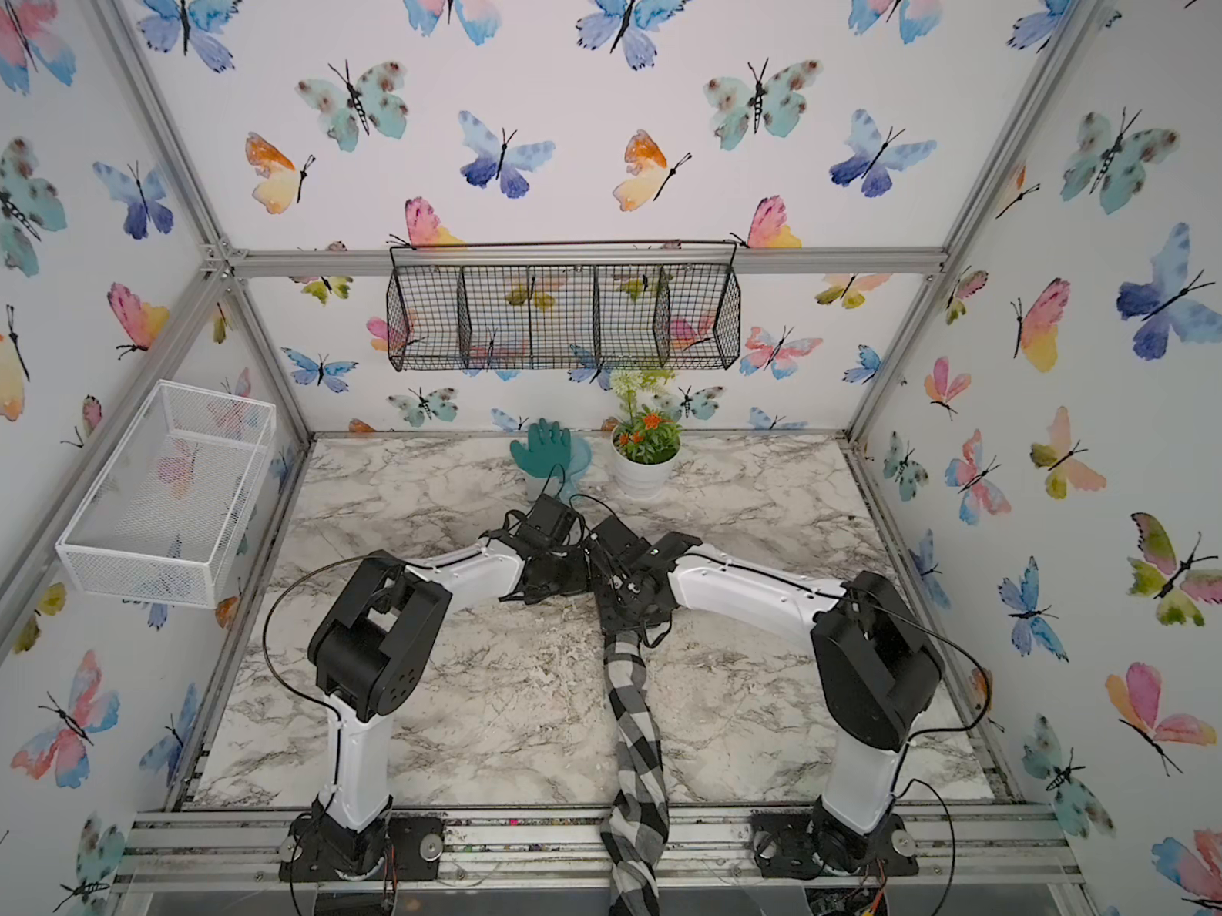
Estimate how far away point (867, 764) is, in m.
0.56
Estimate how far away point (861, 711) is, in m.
0.49
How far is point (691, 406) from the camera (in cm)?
123.6
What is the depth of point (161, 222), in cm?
84.2
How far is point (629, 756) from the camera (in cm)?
79.2
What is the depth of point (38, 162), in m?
0.65
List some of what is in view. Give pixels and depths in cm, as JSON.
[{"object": "potted plant white pot", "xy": [645, 448], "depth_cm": 102.5}]
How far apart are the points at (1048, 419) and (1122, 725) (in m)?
0.38
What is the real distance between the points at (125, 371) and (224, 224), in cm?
30.3
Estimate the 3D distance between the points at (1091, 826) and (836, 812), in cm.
37.4
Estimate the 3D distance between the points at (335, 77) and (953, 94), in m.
0.84
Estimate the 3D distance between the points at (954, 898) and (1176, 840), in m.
0.23
